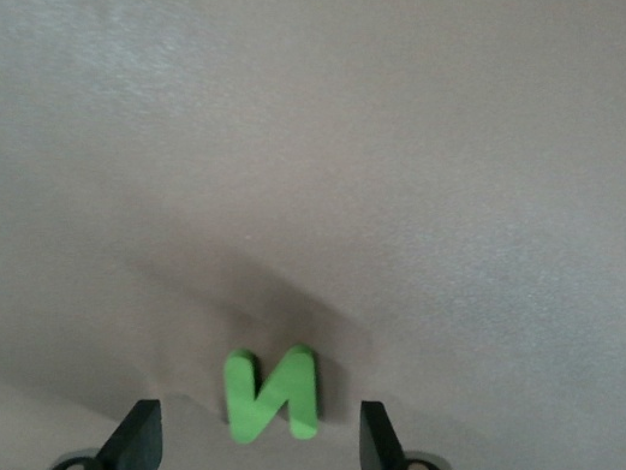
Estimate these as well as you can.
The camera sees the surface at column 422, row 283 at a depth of 16 centimetres.
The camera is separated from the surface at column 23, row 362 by 15 centimetres.
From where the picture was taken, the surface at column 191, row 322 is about 15 centimetres away.
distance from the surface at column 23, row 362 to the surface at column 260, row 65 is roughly 13 centimetres
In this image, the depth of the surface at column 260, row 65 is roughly 14 centimetres.
